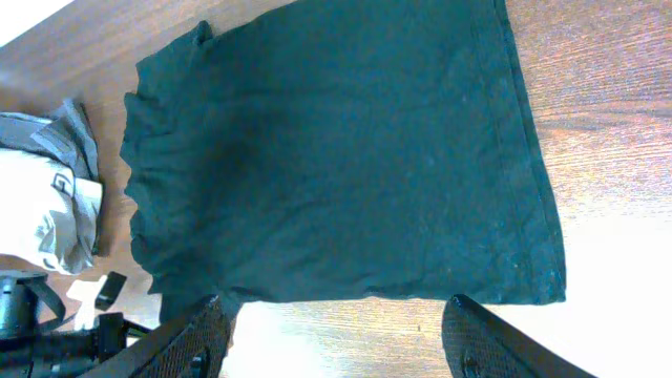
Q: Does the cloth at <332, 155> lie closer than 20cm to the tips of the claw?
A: No.
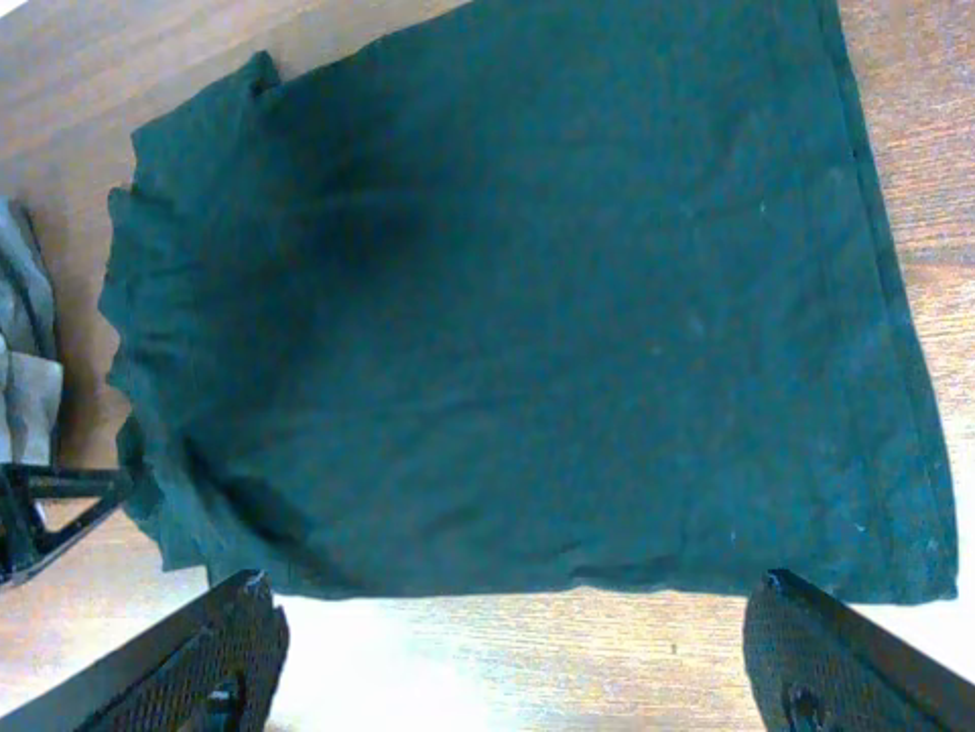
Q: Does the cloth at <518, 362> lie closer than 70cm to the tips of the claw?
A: Yes.
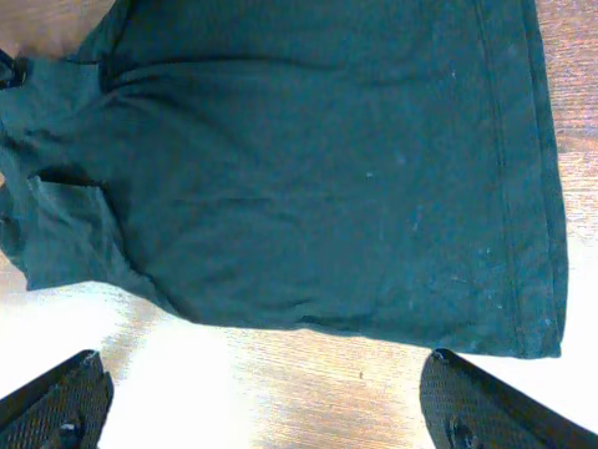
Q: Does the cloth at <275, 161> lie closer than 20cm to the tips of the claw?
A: No.
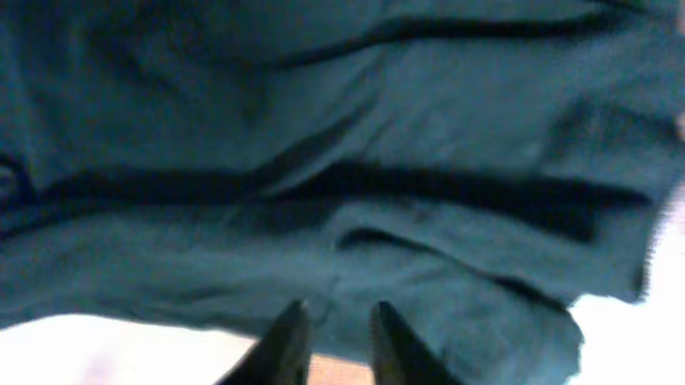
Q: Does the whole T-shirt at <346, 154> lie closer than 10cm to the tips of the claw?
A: Yes.
